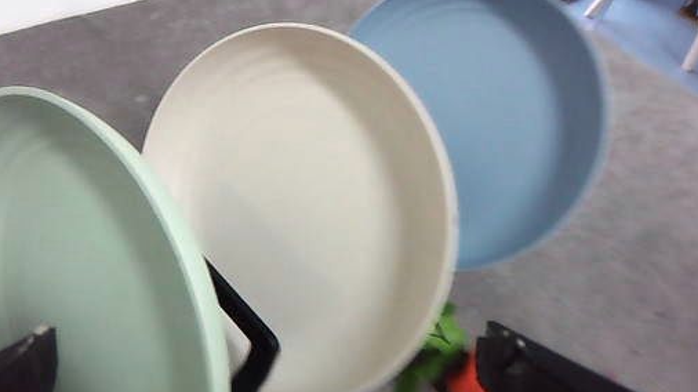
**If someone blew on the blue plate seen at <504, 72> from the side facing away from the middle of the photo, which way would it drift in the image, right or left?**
left

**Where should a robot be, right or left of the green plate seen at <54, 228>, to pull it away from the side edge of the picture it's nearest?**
right

